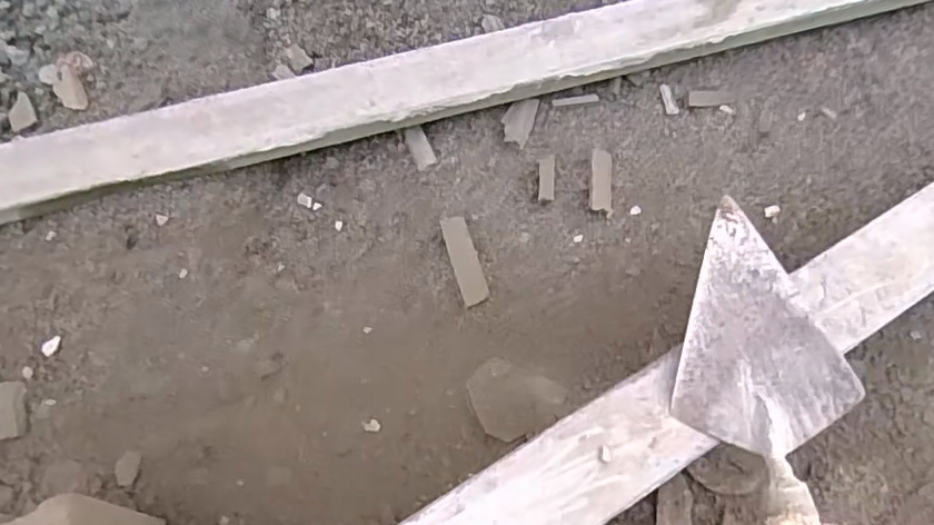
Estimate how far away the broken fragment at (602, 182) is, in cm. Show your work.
Opposite edges: (600, 149), (600, 212)
True size ≈ 7.7 cm
Size in the image = 212 - 149 = 63 px
Focal length ≈ 670 px
Depth = focal length * true size / size in the image = 670 * 7.7 / 63 = 81.9 cm
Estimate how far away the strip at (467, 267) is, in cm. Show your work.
Opposite edges: (451, 217), (478, 303)
True size ≈ 10.3 cm
Size in the image = sqrt((478 - 451)^2 + (303 - 217)^2) = 90 px
Depth = focal length * true size / size in the image = 670 * 10.3 / 90 = 76.7 cm
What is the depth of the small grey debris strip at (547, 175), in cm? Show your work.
Opposite edges: (547, 156), (546, 201)
True size ≈ 5.5 cm
Size in the image = sqrt((547 - 546)^2 + (201 - 156)^2) = 45 px
Depth = focal length * true size / size in the image = 670 * 5.5 / 45 = 81.9 cm
